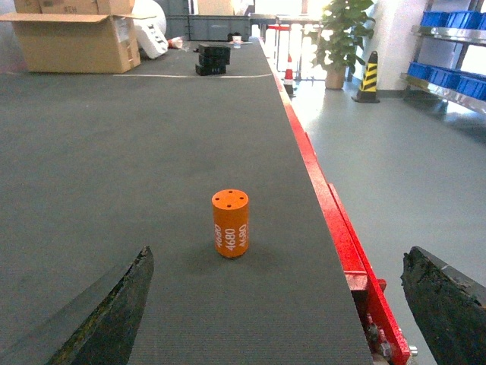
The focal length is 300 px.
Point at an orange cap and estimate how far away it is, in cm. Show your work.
Pixel: (230, 224)
Endpoints: (230, 188), (230, 258)
Size in the image = 258 - 188 = 70 px
True size: about 8.8 cm
Distance = focal length * true size / size in the image = 300 * 8.8 / 70 = 37.7 cm
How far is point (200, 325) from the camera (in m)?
0.309
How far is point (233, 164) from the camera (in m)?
0.631
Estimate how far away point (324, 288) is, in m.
0.349
